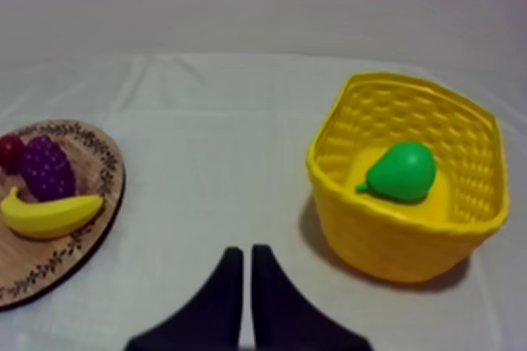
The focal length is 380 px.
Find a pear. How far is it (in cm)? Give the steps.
Location: (403, 170)
Opposite edges: (391, 198), (415, 141)
Size in the image = sqrt((415 - 391)^2 + (198 - 141)^2) = 62 px
Physical size ≈ 6.8 cm
Depth = focal length * physical size / size in the image = 380 * 6.8 / 62 = 41.7 cm
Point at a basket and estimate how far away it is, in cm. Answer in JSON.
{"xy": [391, 241], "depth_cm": 27.9}
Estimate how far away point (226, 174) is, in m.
0.43
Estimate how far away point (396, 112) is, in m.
0.43
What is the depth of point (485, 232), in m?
0.25
